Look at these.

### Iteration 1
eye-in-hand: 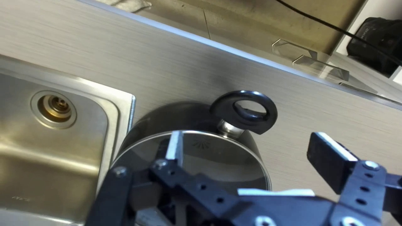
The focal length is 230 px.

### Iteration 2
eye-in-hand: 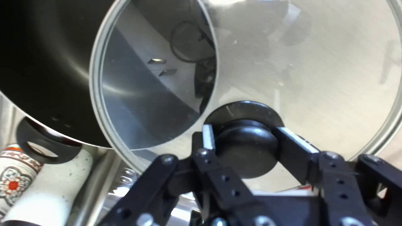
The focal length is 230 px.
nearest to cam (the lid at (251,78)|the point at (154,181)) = point at (154,181)
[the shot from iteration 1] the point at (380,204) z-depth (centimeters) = 8.4
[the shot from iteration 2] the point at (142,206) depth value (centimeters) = 8.6
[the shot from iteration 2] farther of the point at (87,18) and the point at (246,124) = point at (87,18)
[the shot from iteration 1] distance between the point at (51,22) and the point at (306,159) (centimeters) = 49.9
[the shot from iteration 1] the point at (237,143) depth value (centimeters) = 30.1
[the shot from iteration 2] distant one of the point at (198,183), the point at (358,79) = point at (358,79)
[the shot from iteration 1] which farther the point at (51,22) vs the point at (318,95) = point at (318,95)
